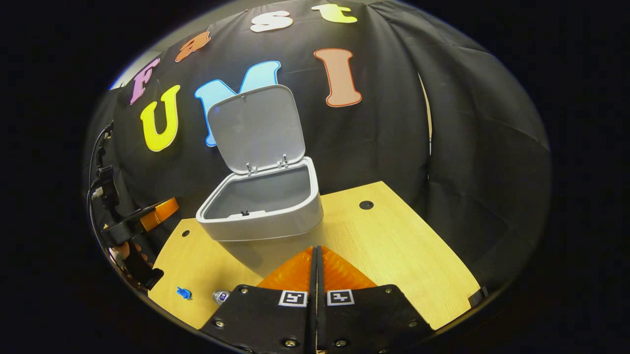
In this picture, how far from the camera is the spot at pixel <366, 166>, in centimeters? 66.3
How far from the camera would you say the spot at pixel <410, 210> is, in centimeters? 45.0
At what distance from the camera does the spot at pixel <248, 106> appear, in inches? 10.2
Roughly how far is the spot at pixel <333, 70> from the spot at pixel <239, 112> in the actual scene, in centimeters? 42.2
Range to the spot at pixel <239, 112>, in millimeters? 263
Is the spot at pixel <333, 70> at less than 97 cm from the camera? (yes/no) yes
